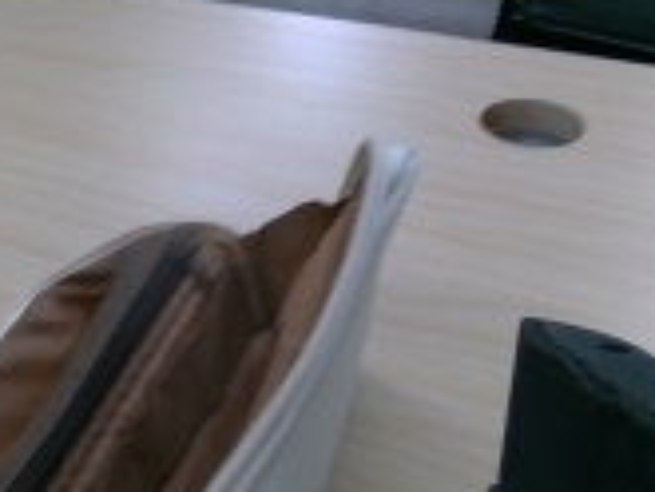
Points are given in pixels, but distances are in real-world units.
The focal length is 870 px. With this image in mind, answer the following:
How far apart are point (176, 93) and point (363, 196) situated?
0.307m

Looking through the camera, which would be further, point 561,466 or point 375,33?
point 375,33

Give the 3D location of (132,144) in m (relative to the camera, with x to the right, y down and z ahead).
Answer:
(-0.102, -0.053, 0.446)

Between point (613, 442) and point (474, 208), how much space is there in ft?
1.068

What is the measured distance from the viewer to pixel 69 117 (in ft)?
1.537

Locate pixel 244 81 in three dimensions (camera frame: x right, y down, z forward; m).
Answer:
(-0.049, -0.094, 0.505)

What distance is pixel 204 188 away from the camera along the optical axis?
0.414 meters

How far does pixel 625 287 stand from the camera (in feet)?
1.200

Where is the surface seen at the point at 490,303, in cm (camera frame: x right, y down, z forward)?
(6.1, 2.3, 35.5)

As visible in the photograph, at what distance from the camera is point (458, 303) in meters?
0.354

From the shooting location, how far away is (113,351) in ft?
0.801

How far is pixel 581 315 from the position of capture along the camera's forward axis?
0.352 meters

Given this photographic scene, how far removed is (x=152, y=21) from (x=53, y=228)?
0.759 feet

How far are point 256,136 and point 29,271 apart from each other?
0.146m

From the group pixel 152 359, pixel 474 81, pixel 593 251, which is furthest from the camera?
pixel 474 81

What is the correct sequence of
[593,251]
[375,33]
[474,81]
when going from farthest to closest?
[375,33] → [474,81] → [593,251]

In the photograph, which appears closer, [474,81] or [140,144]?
[140,144]

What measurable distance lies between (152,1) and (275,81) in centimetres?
14.9

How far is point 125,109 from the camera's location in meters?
0.475

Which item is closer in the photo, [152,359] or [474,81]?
[152,359]

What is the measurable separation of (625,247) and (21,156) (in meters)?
0.287

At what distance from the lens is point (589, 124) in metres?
0.470

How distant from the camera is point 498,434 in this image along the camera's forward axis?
303 millimetres
